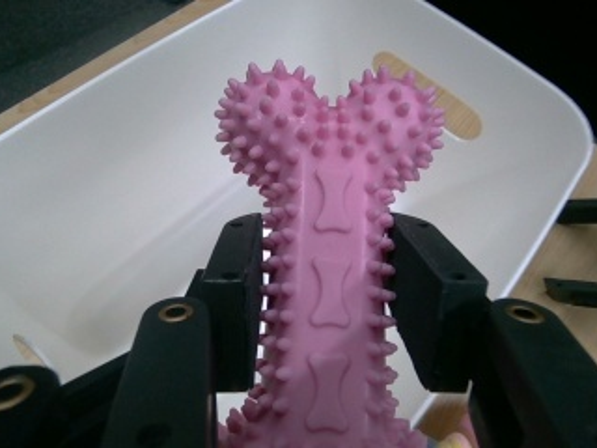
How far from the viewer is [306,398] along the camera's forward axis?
0.250 feet

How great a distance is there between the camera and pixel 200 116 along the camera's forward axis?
0.245 metres

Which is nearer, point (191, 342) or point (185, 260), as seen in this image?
point (191, 342)

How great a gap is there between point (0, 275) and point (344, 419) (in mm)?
176

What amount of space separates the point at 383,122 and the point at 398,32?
0.175 m

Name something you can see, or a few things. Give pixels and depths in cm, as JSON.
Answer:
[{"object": "pink spiked bone", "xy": [329, 187], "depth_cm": 9.3}, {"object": "white bin", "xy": [75, 206], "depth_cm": 20.9}]

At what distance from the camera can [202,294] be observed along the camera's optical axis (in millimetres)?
72

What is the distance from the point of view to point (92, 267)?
0.822ft

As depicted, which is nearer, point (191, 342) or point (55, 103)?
point (191, 342)

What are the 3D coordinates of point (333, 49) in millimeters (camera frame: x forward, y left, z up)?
(276, -23, 119)

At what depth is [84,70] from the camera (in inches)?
14.48

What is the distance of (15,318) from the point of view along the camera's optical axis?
6.99 inches

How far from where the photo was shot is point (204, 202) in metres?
0.301

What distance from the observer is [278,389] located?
7.7cm

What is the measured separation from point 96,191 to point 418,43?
201 millimetres

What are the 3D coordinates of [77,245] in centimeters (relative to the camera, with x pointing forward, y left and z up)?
(22.6, 12.6, -1.2)

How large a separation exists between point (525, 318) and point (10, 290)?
0.209 metres
